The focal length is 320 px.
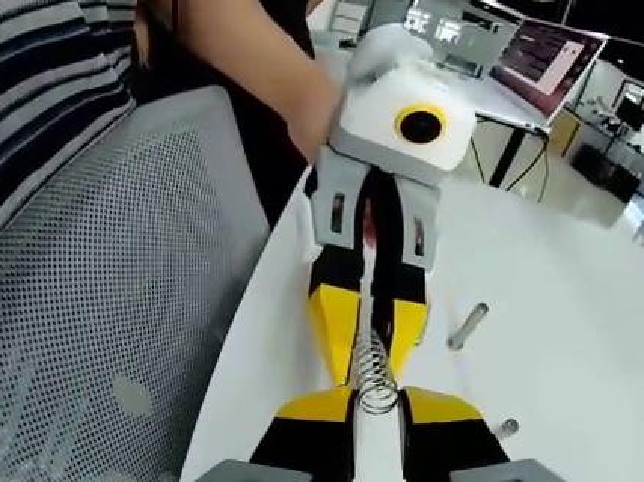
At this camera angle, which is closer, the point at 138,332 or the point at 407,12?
the point at 138,332

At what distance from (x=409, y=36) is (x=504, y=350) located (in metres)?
0.302

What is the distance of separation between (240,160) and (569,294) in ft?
1.600

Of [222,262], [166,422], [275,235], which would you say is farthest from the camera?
[275,235]

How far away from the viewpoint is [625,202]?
3066mm

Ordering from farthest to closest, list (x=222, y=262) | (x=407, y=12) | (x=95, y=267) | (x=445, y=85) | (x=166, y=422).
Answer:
1. (x=407, y=12)
2. (x=222, y=262)
3. (x=166, y=422)
4. (x=95, y=267)
5. (x=445, y=85)

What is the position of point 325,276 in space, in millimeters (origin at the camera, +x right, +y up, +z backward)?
(1, -17, -159)

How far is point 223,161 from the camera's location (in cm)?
29.1

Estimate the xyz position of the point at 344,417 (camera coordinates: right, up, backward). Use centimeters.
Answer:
(0.6, -5.4, -8.7)

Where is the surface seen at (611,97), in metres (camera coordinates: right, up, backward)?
(4.500, 2.516, -3.153)

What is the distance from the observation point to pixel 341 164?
18.3cm

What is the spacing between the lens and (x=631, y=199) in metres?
2.964

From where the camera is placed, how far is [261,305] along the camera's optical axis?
0.949 feet

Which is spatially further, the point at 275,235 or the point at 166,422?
the point at 275,235

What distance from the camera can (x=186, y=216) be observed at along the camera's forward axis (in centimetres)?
25.4

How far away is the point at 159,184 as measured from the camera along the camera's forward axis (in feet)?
0.737

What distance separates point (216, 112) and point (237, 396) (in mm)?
244

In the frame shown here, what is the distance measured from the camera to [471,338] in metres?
0.290

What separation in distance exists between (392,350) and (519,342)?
9.33 inches

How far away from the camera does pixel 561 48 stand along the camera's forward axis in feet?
1.506

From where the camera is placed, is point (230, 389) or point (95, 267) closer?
point (95, 267)

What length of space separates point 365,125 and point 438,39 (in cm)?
533.1

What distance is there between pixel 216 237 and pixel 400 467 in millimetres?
249
